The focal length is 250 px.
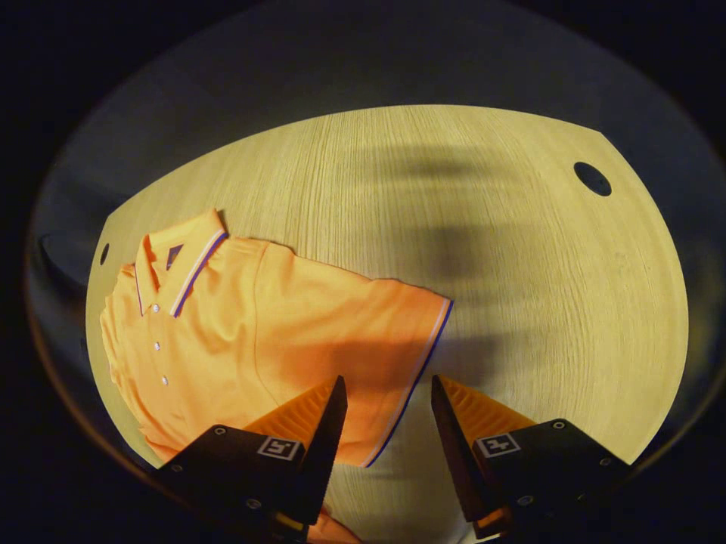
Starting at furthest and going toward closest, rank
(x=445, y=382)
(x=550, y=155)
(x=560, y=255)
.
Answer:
1. (x=550, y=155)
2. (x=560, y=255)
3. (x=445, y=382)

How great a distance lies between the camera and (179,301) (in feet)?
0.609

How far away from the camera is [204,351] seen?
16.4cm

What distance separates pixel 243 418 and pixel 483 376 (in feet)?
0.592

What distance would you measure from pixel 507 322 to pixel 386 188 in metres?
0.149

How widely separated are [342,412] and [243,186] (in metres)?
0.254

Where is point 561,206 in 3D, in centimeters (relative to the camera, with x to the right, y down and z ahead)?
(17.5, -6.9, 15.5)

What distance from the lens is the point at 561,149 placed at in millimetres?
176

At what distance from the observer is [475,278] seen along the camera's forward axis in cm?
15.2

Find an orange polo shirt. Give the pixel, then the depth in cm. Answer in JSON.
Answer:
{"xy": [230, 332], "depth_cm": 16.8}

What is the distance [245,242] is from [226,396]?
0.148 m

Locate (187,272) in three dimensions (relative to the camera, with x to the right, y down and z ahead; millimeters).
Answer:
(-170, -1, 188)

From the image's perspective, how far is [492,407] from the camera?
0.090 metres

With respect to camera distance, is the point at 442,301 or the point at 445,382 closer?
the point at 445,382

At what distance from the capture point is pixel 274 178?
0.219 metres

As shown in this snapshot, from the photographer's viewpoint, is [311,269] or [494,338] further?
[311,269]

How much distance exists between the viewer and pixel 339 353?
152mm

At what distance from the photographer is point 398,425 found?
12.8cm

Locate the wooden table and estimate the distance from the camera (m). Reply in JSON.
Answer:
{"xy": [517, 272], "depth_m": 0.146}
